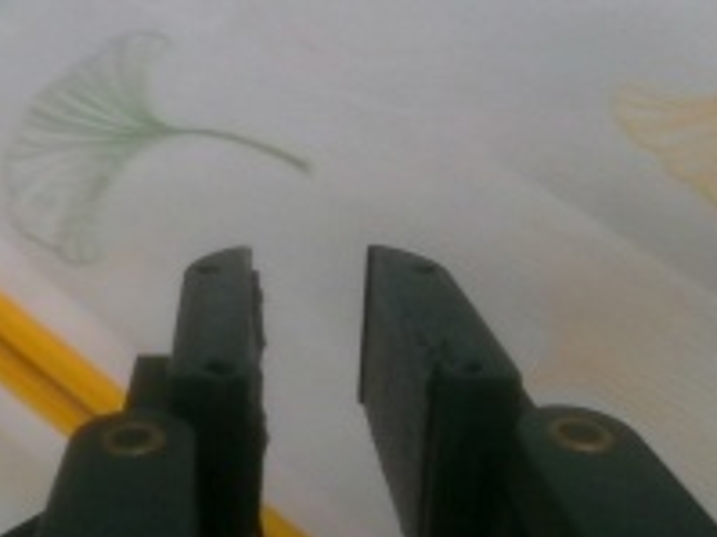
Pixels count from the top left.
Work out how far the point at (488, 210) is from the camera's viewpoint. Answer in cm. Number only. 15.7
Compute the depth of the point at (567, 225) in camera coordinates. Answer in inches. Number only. 6.2
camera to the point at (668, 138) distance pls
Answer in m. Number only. 0.161
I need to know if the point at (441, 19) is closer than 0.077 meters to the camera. No
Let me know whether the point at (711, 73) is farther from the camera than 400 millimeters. No
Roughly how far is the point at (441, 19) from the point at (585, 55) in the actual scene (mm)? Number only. 29
